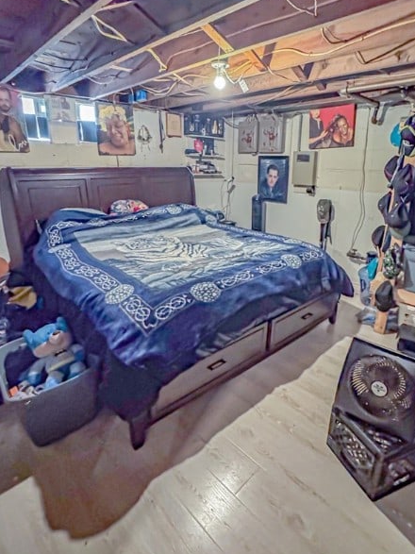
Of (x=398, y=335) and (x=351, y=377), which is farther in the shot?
(x=398, y=335)

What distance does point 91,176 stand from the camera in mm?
3455

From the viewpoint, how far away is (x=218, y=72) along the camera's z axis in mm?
2025

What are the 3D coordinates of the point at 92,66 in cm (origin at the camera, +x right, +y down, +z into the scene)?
(-80, -147, 214)

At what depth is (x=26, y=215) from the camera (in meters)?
3.06

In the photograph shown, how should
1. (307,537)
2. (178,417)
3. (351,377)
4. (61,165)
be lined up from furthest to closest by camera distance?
1. (61,165)
2. (178,417)
3. (351,377)
4. (307,537)

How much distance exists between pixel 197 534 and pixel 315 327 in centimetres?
194

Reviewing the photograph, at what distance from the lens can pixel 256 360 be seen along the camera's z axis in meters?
2.34

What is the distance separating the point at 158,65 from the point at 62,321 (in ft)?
6.37

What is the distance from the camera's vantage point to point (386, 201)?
2800mm

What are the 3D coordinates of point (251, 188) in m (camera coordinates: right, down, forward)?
(0.68, -1.37, 4.68)

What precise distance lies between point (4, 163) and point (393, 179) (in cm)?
358

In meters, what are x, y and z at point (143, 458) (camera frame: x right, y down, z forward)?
(-0.33, 0.95, 1.74)

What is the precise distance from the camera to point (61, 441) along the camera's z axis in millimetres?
1852

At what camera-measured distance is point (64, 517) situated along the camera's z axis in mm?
1473

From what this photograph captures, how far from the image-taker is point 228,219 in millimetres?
5011

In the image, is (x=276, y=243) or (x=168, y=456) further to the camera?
(x=276, y=243)

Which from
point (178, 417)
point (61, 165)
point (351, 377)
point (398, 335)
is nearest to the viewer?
point (351, 377)

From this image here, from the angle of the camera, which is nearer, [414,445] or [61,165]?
[414,445]

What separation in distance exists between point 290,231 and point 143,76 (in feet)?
9.08

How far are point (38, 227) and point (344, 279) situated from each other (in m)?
2.99

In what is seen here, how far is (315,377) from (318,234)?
7.49ft

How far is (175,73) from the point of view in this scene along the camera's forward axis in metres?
2.26
